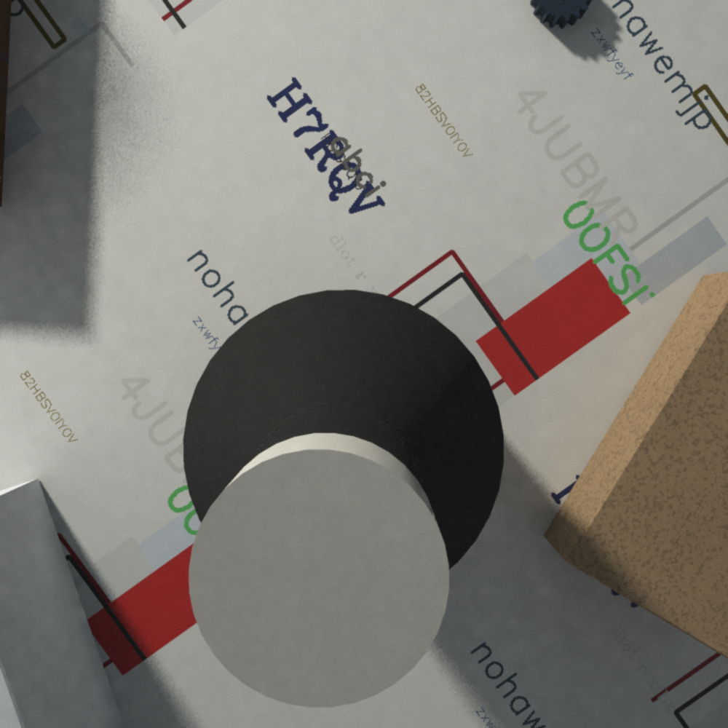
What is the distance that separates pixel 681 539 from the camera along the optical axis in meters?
0.36

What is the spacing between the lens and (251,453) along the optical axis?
175 mm

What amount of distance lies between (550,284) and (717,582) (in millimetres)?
138

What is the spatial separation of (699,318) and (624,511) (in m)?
0.08

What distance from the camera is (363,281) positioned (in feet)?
1.34

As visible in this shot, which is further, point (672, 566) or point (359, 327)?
point (672, 566)

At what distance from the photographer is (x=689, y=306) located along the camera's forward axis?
40.0cm

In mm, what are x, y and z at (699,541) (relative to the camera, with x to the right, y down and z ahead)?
(129, 68, 364)

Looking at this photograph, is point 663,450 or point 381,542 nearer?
point 381,542

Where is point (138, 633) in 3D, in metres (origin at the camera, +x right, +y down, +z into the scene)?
(-0.098, 0.118, 0.414)

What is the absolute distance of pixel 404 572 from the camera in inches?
4.28

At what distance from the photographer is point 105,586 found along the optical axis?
0.41 meters

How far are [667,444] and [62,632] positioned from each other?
252mm

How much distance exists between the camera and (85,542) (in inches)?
16.23

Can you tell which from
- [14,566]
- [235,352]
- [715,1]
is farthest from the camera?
[715,1]

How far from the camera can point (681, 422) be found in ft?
1.19

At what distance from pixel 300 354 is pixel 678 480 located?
0.728 ft
